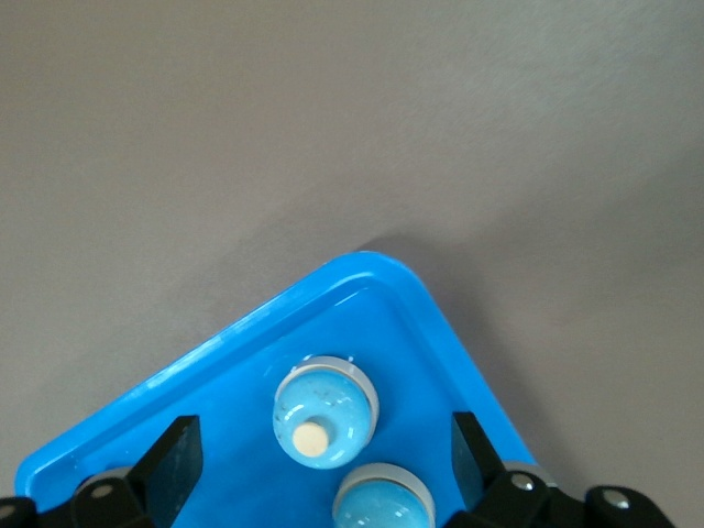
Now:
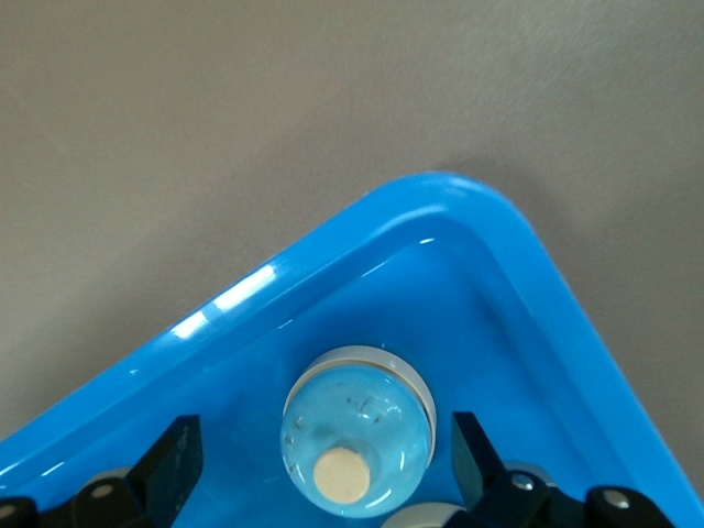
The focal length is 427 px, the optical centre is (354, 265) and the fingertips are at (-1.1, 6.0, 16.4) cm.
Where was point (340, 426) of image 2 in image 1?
[310, 409]
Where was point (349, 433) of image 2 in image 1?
[315, 413]
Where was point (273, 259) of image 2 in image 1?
[269, 301]
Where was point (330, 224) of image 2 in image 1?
[305, 280]
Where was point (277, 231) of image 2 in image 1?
[271, 279]
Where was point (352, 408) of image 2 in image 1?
[317, 397]
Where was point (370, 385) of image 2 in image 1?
[330, 382]
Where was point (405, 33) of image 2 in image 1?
[353, 153]
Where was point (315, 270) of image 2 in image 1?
[296, 307]
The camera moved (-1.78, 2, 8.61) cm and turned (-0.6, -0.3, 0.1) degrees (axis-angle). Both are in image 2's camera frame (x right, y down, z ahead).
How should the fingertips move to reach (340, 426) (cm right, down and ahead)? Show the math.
Match in image 1: (310, 409)
Lens distortion: small
Corrected for the turn = (310, 409) rotated by (0.6, 0.3, -0.1) degrees = (313, 404)
Disparity in x = 313 - 340 = -27 px
Pixels from centre = 313 - 354 = -41 px
Depth = (focal length × move right - pixels from centre × move ahead) / disparity = (427 × (-1.78) - (-41) × 8.61) / (-27) = (-760.06 - (-353.01)) / (-27) = -407.05 / (-27) = 15.1 cm
Right of the camera = (x - centre x) × depth / focal length = (340 - 354) × 15.1 / 427 = -0.5 cm
Down from the camera = (y - centre y) × depth / focal length = (426 - 265) × 15.1 / 427 = 5.7 cm
Offset = (right, down, depth) - fingertips = (-0.5, 5.7, 15.1) - (-1.1, 6.0, 16.4) = (0.6, -0.3, -1.3) cm
Would closing now pinch that exact spot? yes
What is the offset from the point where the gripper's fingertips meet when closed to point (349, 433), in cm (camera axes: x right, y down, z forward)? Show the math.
Match in image 1: (315, 413)
Lens distortion: small
Corrected for the turn = (315, 413) rotated by (0.6, 0.3, -0.1) degrees = (318, 408)
Disparity in x = 318 - 349 = -31 px
Pixels from centre = 318 - 354 = -36 px
Depth = (focal length × move right - pixels from centre × move ahead) / disparity = (427 × (-1.78) - (-36) × 8.61) / (-31) = (-760.06 - (-309.96)) / (-31) = -450.1 / (-31) = 14.5 cm
Right of the camera = (x - centre x) × depth / focal length = (349 - 354) × 14.5 / 427 = -0.2 cm
Down from the camera = (y - centre y) × depth / focal length = (433 - 265) × 14.5 / 427 = 5.7 cm
Offset = (right, down, depth) - fingertips = (-0.2, 5.7, 14.5) - (-1.1, 6.0, 16.4) = (0.9, -0.3, -1.9) cm
Would closing now pinch that exact spot? yes
